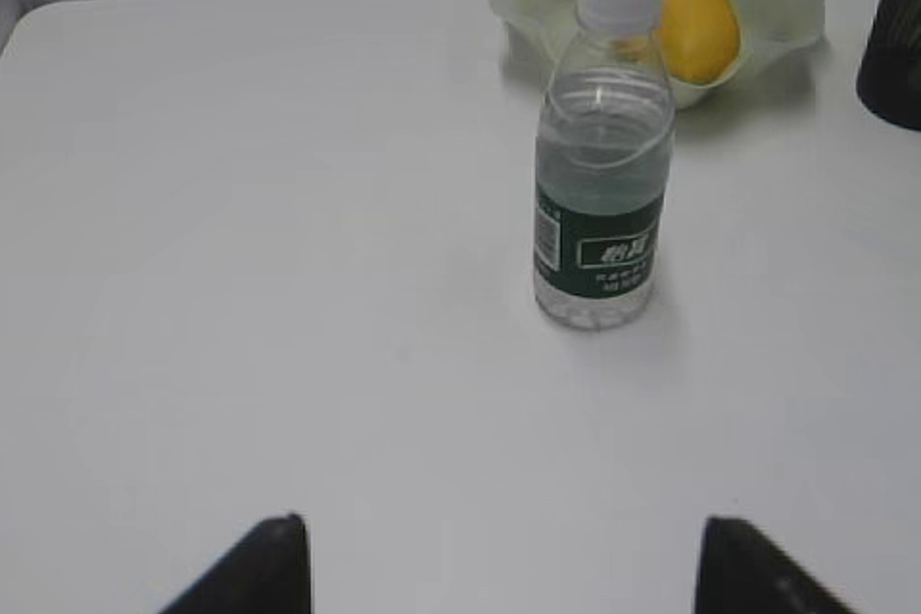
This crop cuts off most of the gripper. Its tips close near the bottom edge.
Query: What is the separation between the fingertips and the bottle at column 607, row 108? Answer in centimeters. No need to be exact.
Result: 29
